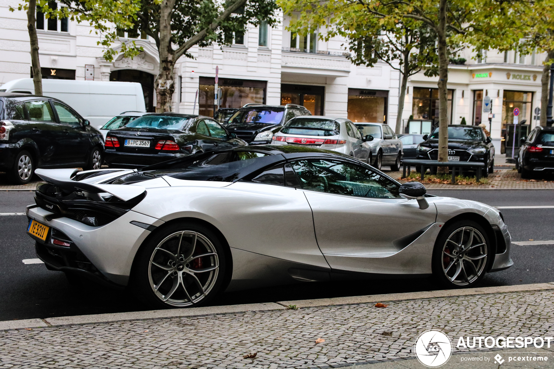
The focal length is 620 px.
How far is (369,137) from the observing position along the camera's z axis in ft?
56.5

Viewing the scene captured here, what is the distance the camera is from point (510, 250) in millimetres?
6984

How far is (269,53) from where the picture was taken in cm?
3525

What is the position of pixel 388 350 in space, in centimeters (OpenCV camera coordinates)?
(65, 97, 359)

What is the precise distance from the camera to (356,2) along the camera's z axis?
57.9 feet

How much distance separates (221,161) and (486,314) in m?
2.46

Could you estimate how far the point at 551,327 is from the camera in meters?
4.14

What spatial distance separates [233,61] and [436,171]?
61.4 ft

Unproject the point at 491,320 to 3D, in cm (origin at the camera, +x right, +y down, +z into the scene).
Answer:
(149, 94, 428)

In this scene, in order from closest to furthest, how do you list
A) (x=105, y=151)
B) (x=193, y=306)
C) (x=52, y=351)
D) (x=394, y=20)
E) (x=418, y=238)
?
(x=52, y=351)
(x=193, y=306)
(x=418, y=238)
(x=105, y=151)
(x=394, y=20)

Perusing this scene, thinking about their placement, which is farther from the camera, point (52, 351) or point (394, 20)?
point (394, 20)

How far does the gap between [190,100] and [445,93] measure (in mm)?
19338

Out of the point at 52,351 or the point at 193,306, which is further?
the point at 193,306

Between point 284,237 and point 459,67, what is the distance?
4085 centimetres

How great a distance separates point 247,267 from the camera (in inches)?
185

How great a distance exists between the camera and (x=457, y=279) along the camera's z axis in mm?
5652

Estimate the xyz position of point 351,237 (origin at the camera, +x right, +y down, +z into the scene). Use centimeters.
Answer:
(62, 44, 513)

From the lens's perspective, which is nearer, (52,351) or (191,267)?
(52,351)

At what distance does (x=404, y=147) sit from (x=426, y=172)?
789cm

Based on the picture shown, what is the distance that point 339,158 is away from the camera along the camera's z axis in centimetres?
548

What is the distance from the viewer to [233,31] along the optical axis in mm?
23547

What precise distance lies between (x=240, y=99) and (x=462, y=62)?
16991 mm

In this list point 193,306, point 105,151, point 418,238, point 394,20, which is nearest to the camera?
point 193,306
